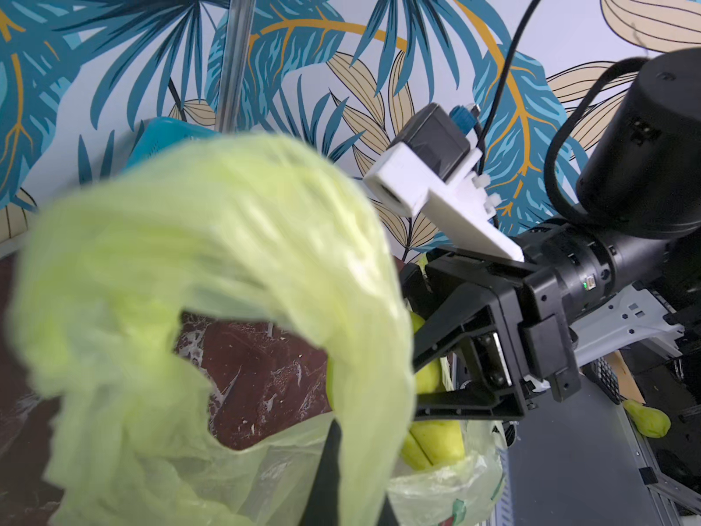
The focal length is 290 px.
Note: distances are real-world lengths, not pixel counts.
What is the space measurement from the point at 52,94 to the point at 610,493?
3.793ft

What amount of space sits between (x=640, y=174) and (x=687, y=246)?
0.083m

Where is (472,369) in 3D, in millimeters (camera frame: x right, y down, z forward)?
(62, 50, 149)

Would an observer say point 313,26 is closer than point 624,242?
No

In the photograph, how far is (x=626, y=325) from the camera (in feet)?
1.282

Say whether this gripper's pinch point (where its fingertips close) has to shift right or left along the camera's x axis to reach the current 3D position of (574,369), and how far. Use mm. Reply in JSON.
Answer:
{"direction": "right", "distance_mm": 109}

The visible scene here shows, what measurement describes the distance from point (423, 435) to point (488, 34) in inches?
24.31

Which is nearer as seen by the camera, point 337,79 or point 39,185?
point 39,185

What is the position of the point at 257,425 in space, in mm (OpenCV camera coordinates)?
(-128, 210, 405)

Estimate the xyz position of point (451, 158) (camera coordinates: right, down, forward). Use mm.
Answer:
(50, -49, 148)

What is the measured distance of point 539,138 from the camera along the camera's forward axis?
581mm

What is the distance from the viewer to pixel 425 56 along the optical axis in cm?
56.0

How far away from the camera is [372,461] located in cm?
7.2

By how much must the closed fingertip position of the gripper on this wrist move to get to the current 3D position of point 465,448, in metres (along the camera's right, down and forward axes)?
(0.062, 0.042, 0.062)

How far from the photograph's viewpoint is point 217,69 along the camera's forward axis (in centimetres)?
65.2

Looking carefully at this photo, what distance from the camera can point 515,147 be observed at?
0.601 meters

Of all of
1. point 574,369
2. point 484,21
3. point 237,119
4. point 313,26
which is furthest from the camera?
point 237,119

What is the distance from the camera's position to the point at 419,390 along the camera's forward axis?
0.503 ft

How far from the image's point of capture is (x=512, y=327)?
5.34 inches

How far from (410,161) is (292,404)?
15.94 inches

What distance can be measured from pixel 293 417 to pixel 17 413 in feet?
1.001

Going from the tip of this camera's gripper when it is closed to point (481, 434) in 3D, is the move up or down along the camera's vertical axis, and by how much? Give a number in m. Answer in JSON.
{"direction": "down", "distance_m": 0.036}

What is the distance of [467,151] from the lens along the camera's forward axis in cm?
15.0

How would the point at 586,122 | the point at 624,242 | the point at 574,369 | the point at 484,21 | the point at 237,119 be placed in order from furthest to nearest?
1. the point at 237,119
2. the point at 586,122
3. the point at 484,21
4. the point at 624,242
5. the point at 574,369

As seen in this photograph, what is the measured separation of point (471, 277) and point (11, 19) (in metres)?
0.529

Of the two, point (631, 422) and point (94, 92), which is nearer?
point (94, 92)

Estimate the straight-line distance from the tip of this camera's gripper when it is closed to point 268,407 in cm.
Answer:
38.0
